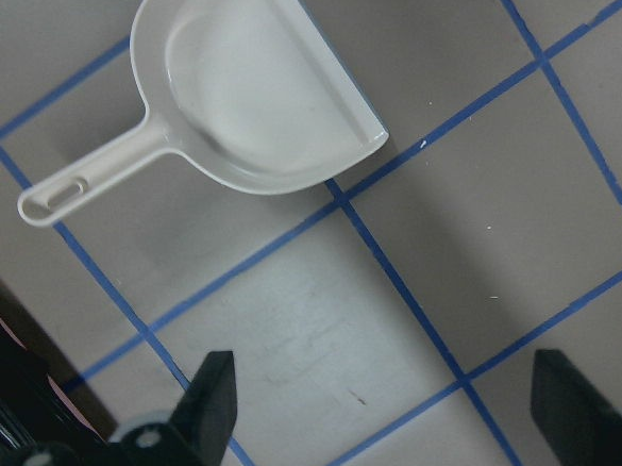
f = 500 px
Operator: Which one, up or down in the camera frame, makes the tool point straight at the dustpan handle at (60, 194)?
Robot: up
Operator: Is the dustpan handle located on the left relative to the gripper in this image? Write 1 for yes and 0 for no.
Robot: 1
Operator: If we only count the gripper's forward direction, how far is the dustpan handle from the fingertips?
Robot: ~24.3cm
